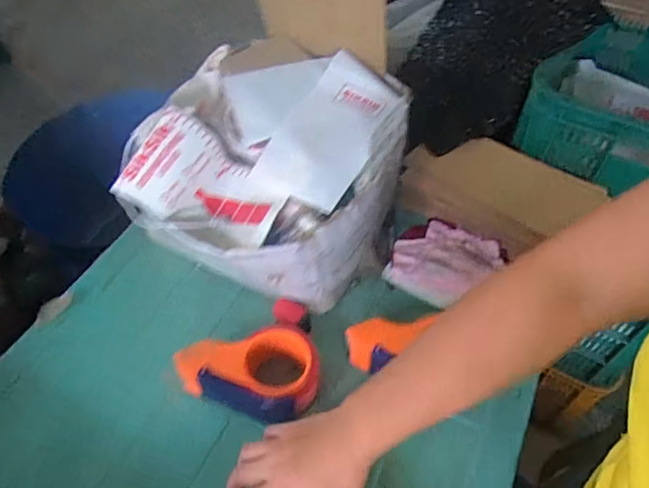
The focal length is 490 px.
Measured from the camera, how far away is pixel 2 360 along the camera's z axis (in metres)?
0.62

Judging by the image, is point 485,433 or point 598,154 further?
point 598,154

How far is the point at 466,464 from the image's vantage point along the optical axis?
0.51 m

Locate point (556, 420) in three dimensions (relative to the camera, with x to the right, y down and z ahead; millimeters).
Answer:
(303, 230, 636)

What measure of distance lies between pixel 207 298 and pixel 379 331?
0.832 ft

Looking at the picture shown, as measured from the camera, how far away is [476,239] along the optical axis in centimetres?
71.6

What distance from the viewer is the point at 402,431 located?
0.40 meters

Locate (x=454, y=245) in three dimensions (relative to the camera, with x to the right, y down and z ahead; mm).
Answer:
(188, 2, 706)

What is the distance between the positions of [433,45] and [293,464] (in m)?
0.74

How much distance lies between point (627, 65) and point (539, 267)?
3.318ft

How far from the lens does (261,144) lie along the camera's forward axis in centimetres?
65.2

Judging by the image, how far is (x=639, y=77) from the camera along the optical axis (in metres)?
1.11

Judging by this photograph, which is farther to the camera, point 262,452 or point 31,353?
point 31,353

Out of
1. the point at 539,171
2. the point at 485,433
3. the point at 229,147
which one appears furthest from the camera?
the point at 539,171

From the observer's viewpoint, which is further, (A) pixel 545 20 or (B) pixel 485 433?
(A) pixel 545 20

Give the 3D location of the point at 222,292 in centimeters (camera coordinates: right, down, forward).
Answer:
(-14.3, 6.7, 68.2)

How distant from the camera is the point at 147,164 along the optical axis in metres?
0.61

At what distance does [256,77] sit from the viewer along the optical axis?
0.69m

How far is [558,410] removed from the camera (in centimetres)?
63.2

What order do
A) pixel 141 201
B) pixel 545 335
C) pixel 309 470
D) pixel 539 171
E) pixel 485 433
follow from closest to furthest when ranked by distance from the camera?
pixel 545 335 < pixel 309 470 < pixel 485 433 < pixel 141 201 < pixel 539 171

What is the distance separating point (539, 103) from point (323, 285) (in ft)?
1.28

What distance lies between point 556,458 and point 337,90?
1.880 ft

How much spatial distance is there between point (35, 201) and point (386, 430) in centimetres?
139.7
